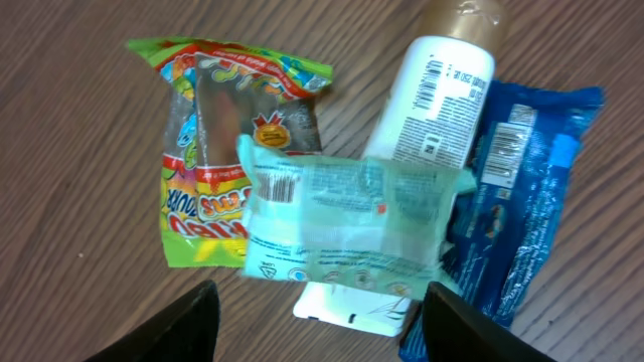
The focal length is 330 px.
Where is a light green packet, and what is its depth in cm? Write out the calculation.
Pixel: (347, 216)
Opposite edges: (247, 205), (444, 236)
Span in the image = √((444 − 247)² + (236 − 205)²) = 199 px
Actual span ≈ 10.6 cm
Distance = focal length × actual span ÷ span in the image = 330 × 10.6 ÷ 199 = 17.6 cm
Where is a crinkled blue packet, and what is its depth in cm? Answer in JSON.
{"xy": [535, 122], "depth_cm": 18.0}
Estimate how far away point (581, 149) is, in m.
0.203
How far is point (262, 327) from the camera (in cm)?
24.3
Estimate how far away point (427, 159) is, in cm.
18.2
